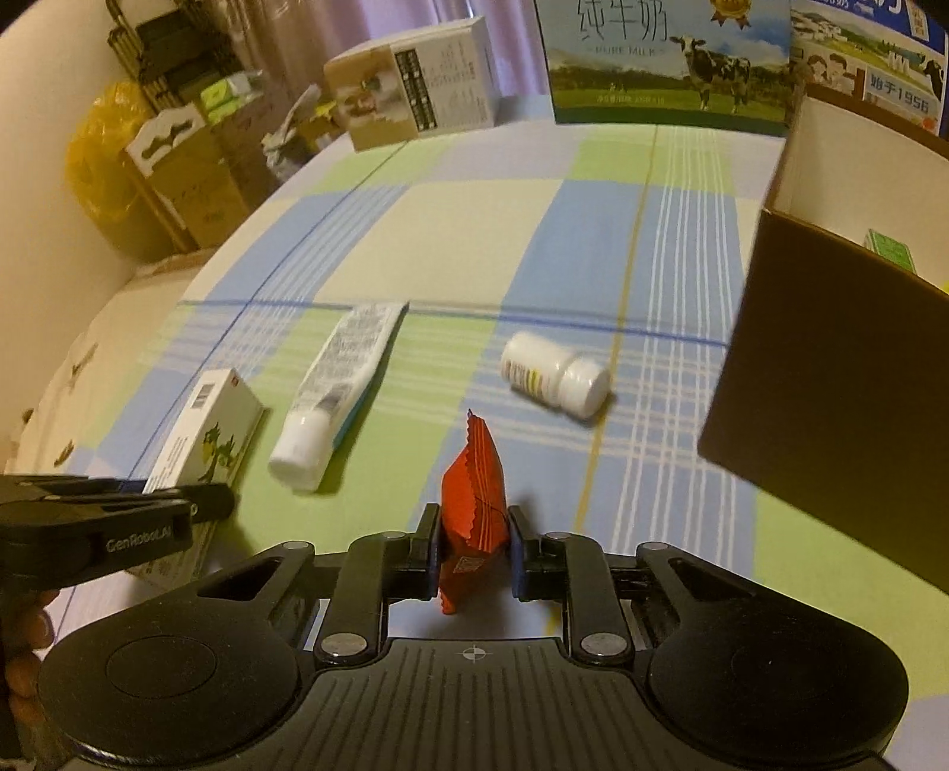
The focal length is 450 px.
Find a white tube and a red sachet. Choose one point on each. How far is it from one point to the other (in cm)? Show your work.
White tube: pixel (334, 386), depth ≈ 22.8 cm
Red sachet: pixel (474, 492), depth ≈ 12.1 cm
Gap across the image ≈ 8.2 cm
Depth gap = 22.8 - 12.1 = 10.7 cm
Total distance = √(gap across the image² + depth gap²) = √(8.2² + 10.7²) = 13.5 cm
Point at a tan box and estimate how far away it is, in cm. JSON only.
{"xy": [410, 82], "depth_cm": 40.2}
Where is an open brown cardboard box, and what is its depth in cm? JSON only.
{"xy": [831, 355], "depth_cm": 9.7}
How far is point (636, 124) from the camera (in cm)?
39.3
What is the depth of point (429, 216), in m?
0.343
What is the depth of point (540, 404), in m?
0.214
